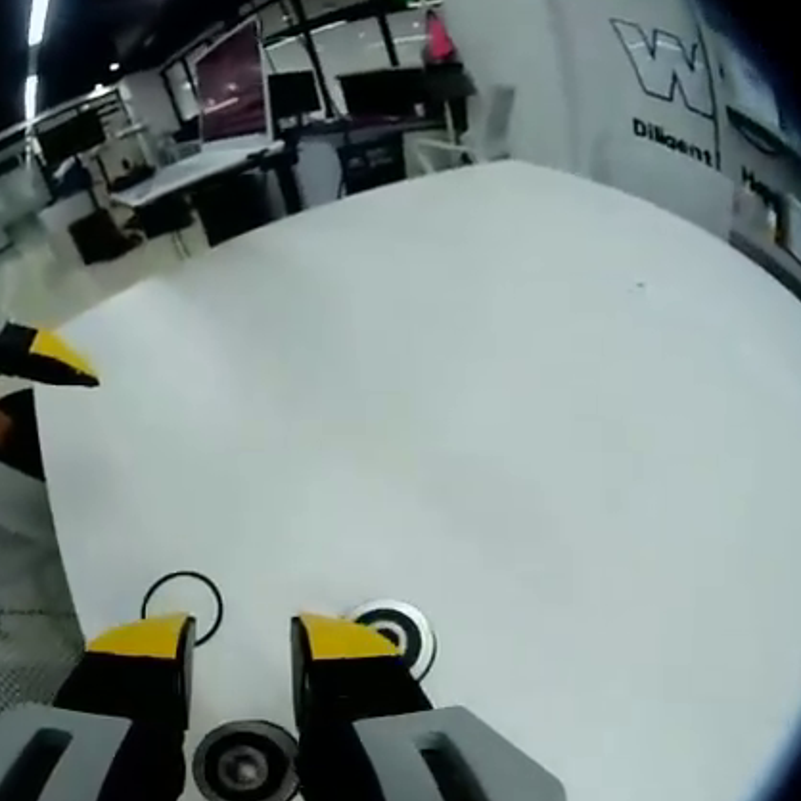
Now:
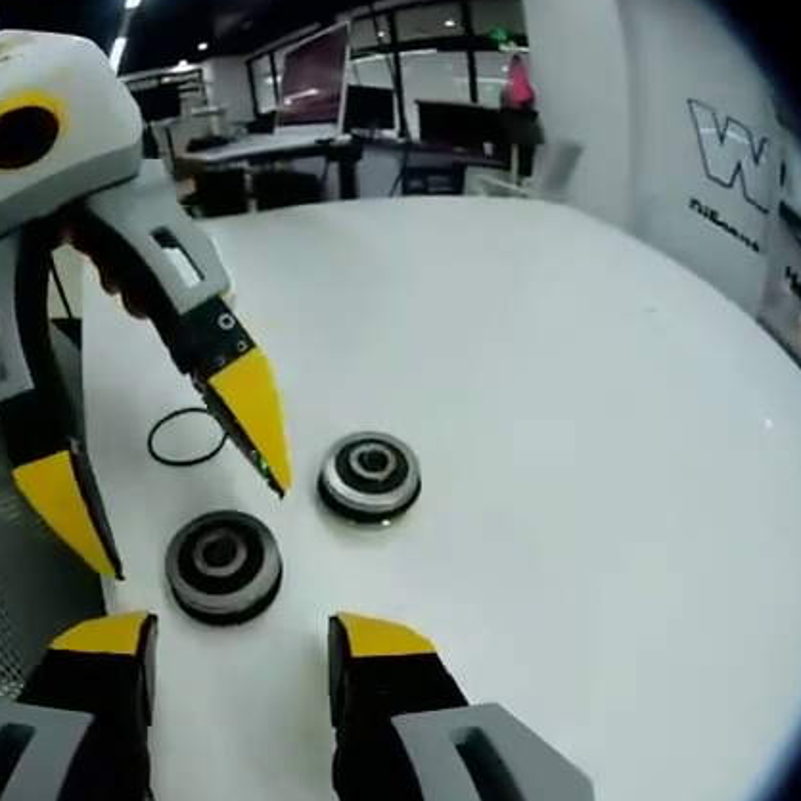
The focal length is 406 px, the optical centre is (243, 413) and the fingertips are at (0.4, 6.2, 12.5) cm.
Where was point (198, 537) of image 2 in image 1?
[220, 751]
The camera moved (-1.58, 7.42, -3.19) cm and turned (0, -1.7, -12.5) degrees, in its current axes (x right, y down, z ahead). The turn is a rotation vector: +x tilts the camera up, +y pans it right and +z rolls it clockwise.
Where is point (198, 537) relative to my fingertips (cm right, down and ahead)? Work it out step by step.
In image 1: (220, 751)
Lens distortion: too large to triangulate
Depth by eye ≈ 14.7 cm
Right of the camera = (x - centre x) * depth / focal length = (198 - 243) * 14.7 / 406 = -1.6 cm
Down from the camera = (y - centre y) * depth / focal length = (537 - 413) * 14.7 / 406 = 4.5 cm
Offset = (right, down, depth) - fingertips = (-1.6, 4.5, 14.7) - (0.4, 6.2, 12.5) = (-2.0, -1.7, 2.2) cm
Would closing now pinch that exact spot? no
